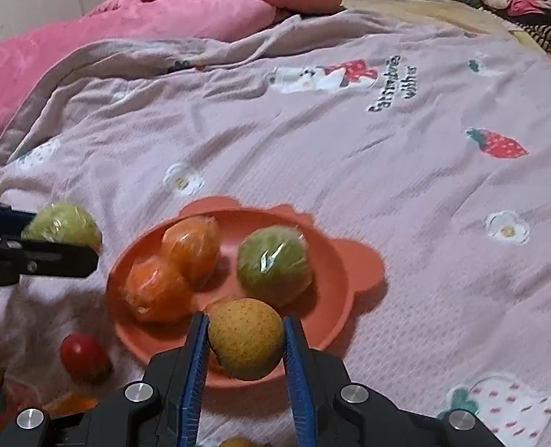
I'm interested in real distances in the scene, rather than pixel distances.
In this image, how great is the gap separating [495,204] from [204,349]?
0.245 meters

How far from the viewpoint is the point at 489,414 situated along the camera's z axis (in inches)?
5.34

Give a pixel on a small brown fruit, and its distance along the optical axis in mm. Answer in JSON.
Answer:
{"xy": [244, 337], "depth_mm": 105}

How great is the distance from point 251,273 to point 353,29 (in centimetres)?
63.9

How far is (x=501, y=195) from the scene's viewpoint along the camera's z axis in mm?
250

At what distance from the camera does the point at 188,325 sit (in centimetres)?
20.6

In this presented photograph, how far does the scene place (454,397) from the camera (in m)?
0.144

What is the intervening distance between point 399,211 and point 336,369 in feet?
0.600

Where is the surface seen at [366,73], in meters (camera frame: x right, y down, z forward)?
(0.139, -0.224, 0.495)

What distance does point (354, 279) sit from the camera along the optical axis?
192 millimetres

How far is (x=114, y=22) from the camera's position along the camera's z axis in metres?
0.505

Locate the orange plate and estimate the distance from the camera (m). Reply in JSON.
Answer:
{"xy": [331, 312], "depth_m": 0.188}

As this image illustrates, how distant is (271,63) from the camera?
531mm

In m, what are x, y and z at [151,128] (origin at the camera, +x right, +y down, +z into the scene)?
(-0.137, -0.108, 0.377)

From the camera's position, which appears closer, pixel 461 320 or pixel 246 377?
pixel 246 377

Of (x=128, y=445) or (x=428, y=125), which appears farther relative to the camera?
(x=428, y=125)

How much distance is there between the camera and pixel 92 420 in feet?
0.202

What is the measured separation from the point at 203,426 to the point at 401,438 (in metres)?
0.127

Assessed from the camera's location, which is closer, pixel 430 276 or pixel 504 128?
pixel 430 276
